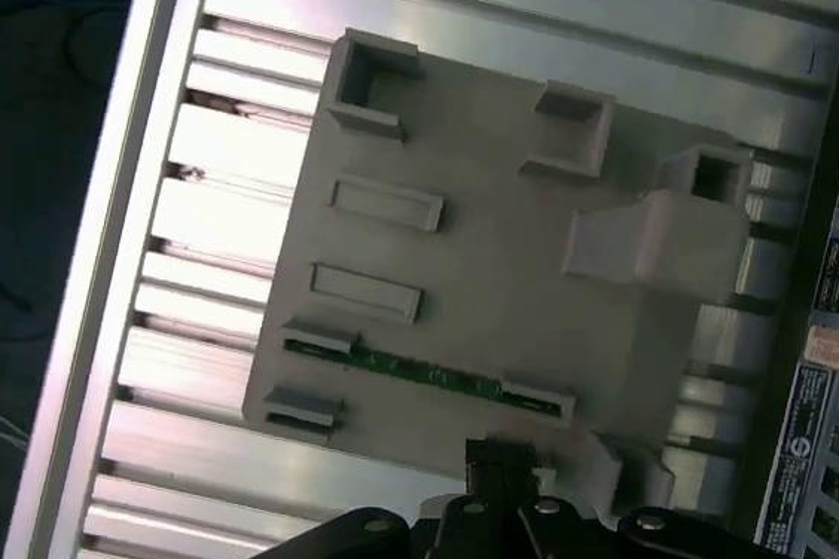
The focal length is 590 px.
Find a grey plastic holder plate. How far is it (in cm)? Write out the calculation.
Location: (439, 240)
Endpoints: (287, 225), (694, 327)
Apparent size = √((694 − 287)² + (327 − 225)²) = 420 px
True size ≈ 21.6 cm
Distance = focal length × true size / apparent size = 590 × 21.6 / 420 = 30.3 cm
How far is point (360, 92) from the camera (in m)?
0.289
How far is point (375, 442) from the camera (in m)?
0.301
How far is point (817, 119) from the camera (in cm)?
31.1
